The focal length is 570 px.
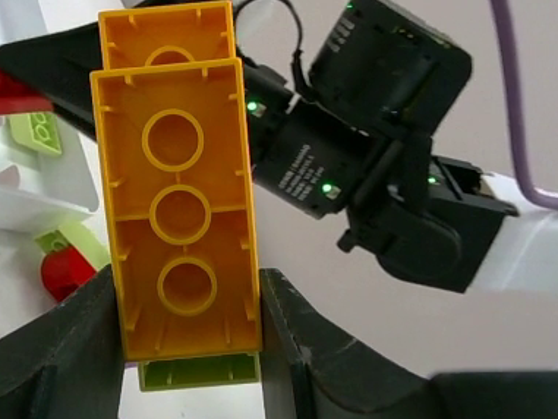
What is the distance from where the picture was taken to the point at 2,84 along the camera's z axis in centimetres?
30.0

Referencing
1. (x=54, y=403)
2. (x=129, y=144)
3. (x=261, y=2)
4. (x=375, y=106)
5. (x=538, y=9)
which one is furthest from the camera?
(x=538, y=9)

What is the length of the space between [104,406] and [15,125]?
14.54 inches

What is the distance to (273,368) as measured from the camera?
0.356ft

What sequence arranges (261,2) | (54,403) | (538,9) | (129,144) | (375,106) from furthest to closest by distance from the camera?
(538,9) > (261,2) > (375,106) > (129,144) > (54,403)

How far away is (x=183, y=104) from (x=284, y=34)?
0.716 meters

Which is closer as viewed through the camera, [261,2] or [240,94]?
[240,94]

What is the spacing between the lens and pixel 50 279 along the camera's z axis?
38.0 cm

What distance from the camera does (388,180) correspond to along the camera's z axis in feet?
1.032

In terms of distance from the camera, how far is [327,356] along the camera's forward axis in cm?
8.8

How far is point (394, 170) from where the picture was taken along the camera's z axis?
31.3 cm

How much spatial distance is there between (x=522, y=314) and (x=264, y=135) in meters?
0.549

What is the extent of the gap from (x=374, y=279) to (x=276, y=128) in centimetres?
50.7

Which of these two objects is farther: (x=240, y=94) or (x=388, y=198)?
(x=388, y=198)

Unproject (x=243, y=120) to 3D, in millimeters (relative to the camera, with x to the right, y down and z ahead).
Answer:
(-8, -19, 126)

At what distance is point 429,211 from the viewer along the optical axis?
0.322 metres

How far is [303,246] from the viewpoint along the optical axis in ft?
2.657

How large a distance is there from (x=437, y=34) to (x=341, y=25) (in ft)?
0.156

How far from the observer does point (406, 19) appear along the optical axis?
0.279 m

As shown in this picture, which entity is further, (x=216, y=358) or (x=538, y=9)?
(x=538, y=9)

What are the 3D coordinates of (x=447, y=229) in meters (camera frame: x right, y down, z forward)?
(0.091, 0.011, 0.323)

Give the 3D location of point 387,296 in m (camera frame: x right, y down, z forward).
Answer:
(0.143, 0.116, 0.780)

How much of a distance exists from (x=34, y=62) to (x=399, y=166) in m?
0.204
